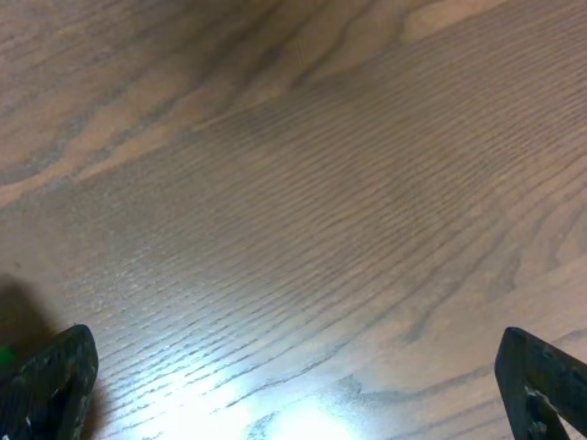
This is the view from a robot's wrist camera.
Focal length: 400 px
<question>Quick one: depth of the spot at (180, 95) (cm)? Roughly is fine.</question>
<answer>24 cm</answer>
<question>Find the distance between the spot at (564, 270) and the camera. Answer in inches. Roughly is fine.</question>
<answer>11 in</answer>
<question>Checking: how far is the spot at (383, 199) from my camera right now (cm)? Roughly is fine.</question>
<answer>26 cm</answer>
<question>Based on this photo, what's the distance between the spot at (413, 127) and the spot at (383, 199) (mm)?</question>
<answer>51 mm</answer>
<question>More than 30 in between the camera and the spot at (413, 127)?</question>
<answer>no</answer>
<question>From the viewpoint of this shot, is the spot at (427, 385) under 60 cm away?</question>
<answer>yes</answer>
